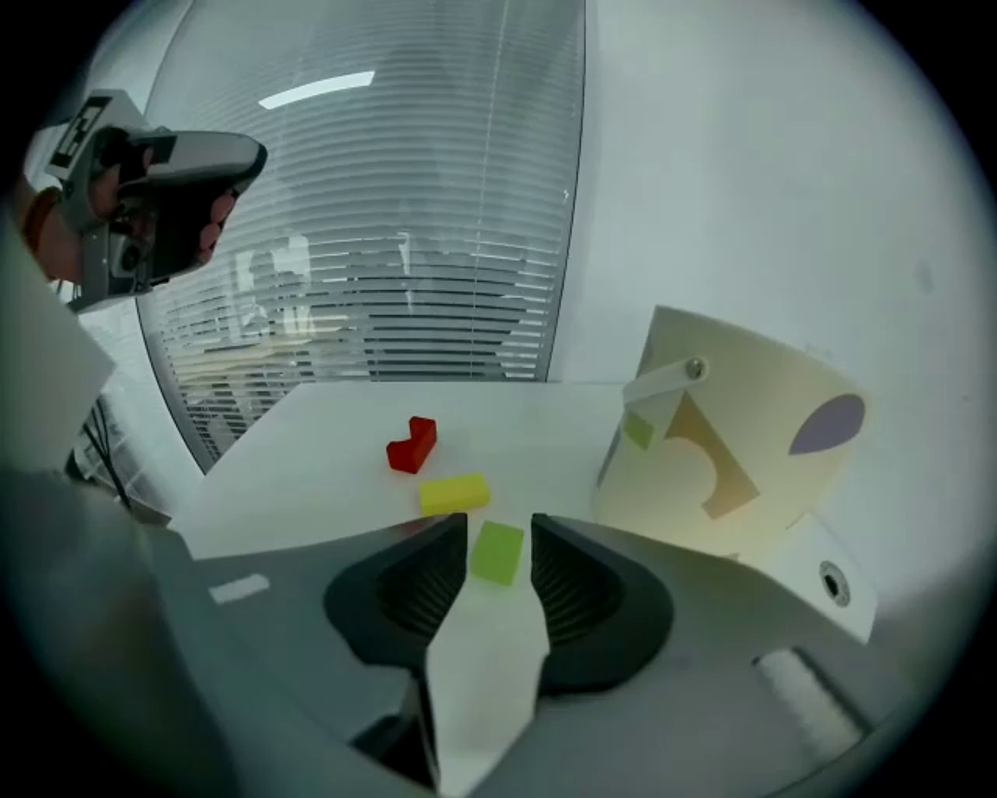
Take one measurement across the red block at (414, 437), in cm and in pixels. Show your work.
Actual span ~ 6.5 cm
Opposite edges: (396, 470), (426, 418)
Span in pixels = sqrt((426 - 396)**2 + (470 - 418)**2) = 60 px
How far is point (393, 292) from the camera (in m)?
0.38
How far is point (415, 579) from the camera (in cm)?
6.2
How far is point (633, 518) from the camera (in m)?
0.15
